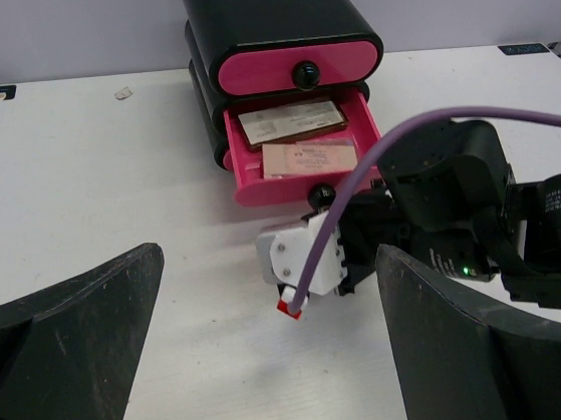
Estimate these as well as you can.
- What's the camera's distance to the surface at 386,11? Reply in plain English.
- Close to 65.1 cm.
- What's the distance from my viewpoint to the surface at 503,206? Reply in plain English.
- The surface at 503,206 sits about 23.8 cm away.
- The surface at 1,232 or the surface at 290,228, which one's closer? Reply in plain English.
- The surface at 290,228, it seems.
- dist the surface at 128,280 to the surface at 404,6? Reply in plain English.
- Somewhere around 69.3 cm.
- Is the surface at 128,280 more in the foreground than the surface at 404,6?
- yes
